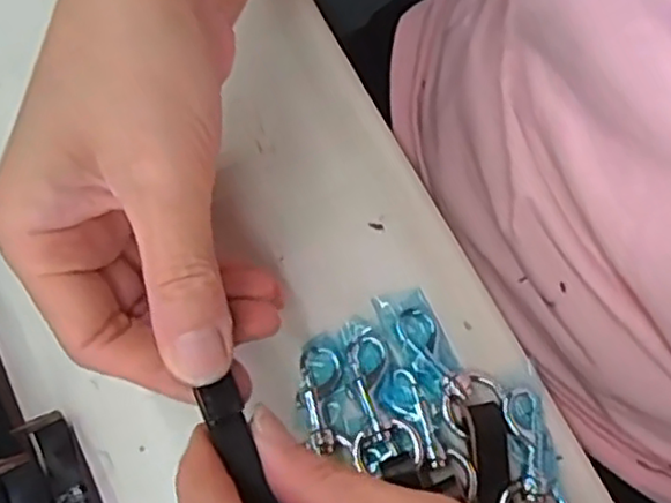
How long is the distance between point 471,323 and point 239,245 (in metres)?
0.089

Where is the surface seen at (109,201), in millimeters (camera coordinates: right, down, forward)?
(-63, -14, 212)

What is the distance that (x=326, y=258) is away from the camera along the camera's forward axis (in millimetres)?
275

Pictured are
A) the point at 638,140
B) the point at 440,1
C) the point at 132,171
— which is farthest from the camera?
the point at 440,1

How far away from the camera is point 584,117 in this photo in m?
0.277

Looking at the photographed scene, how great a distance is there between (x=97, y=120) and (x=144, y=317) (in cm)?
6.7

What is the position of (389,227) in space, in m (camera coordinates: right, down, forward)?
(0.020, -0.009, 0.276)

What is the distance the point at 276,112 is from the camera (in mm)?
291

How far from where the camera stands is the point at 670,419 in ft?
1.125

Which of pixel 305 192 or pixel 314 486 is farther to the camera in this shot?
pixel 305 192

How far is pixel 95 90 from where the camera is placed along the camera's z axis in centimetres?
19.8

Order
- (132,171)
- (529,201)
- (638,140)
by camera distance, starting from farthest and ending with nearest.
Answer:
(529,201) → (638,140) → (132,171)

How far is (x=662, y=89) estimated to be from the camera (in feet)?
0.792

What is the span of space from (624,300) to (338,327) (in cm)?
12.5

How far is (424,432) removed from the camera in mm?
249

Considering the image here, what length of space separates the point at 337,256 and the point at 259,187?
0.041m

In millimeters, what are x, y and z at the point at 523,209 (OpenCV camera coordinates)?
(82, -18, 326)

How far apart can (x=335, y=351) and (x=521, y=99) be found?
0.483 ft

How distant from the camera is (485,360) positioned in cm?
25.9

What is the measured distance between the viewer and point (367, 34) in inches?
20.50

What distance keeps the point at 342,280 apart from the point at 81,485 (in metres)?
0.111

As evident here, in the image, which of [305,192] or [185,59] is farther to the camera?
[305,192]

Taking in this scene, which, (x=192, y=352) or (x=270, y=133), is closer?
(x=192, y=352)
